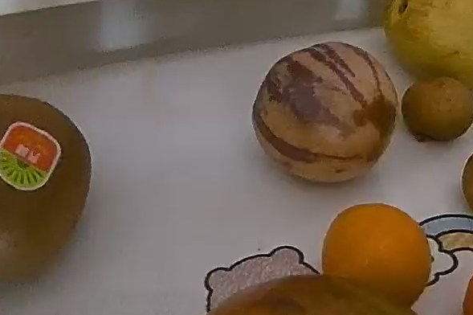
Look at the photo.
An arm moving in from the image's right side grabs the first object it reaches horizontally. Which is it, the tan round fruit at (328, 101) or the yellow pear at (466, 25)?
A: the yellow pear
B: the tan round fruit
A

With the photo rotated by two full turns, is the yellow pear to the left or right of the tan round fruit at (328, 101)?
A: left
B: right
B

